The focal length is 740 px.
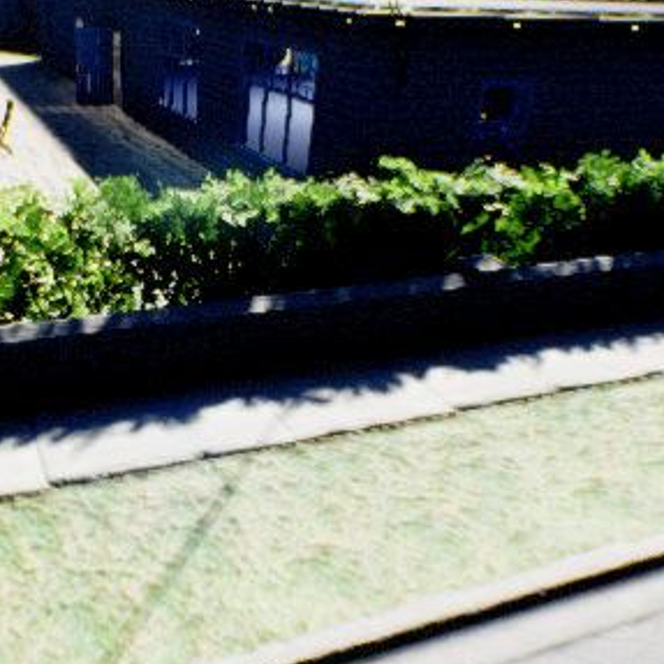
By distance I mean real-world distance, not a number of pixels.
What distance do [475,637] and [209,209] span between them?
4.51 meters

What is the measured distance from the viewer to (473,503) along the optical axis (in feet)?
20.9

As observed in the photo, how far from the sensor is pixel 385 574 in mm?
5443

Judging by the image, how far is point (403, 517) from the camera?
606cm

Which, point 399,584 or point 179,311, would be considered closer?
point 399,584

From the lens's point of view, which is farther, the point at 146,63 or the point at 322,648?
the point at 146,63

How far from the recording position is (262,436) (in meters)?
6.77

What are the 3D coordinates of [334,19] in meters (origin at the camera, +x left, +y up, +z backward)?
(0.06, 4.40, -10.59)

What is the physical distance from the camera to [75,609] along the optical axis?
462 cm

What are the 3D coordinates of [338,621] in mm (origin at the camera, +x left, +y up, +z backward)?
(2, -1897, -4980)

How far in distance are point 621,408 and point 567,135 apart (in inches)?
247

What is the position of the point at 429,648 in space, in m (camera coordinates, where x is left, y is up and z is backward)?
(-0.57, -2.07, -5.08)

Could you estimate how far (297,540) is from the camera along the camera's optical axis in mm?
5603

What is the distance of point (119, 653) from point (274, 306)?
4046 mm

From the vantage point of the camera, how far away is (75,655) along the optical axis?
432cm

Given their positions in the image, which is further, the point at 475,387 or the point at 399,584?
the point at 475,387

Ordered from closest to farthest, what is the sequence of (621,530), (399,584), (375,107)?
1. (399,584)
2. (621,530)
3. (375,107)

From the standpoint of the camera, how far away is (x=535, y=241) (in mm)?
9986

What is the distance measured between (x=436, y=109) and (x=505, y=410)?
5.44m

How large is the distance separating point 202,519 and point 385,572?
139 centimetres

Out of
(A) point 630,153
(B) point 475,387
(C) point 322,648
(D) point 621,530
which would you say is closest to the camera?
(C) point 322,648

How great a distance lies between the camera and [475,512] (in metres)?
6.27

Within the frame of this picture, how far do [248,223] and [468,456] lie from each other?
3223mm
